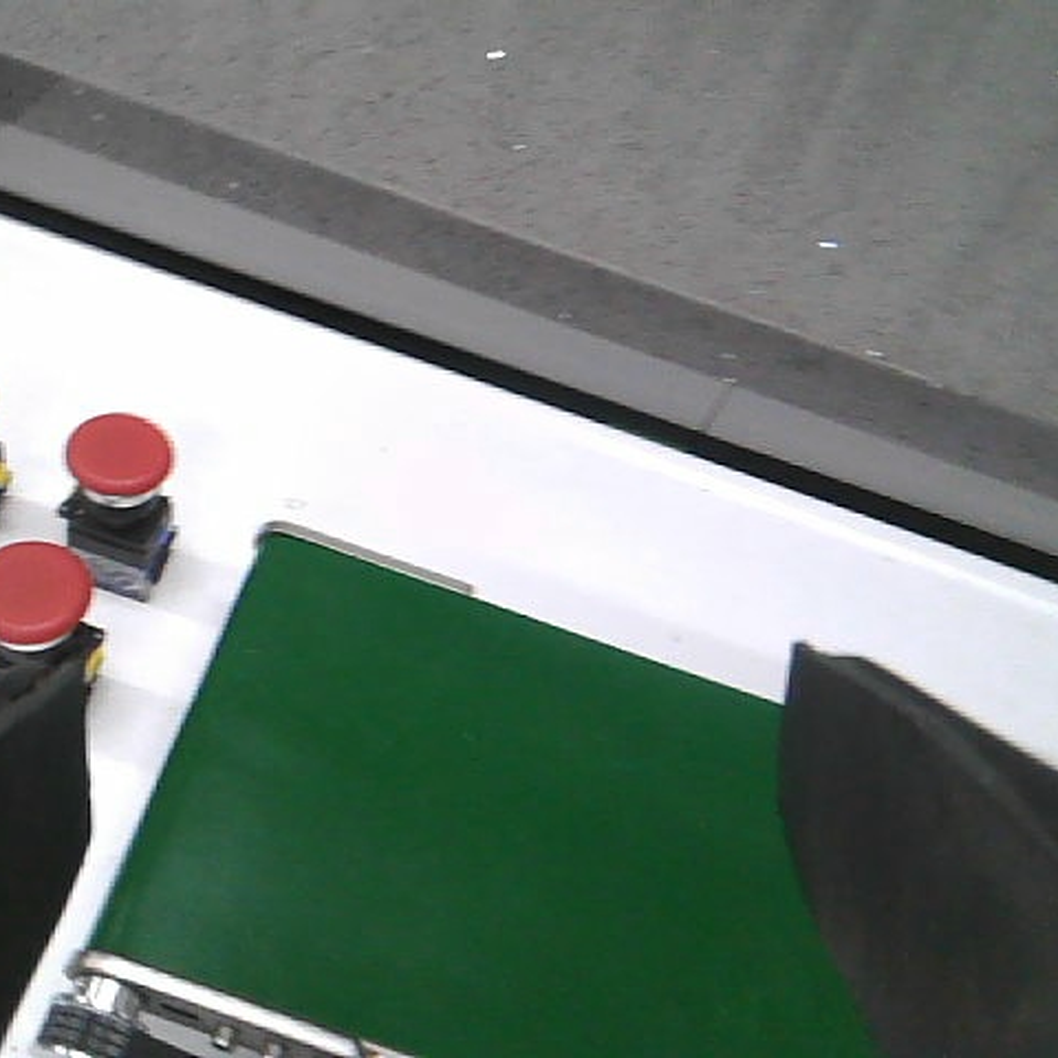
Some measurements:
- I'd like to know the width of the red button seen at <115, 452>. Report lengths in cm. Roughly is fine.
= 4
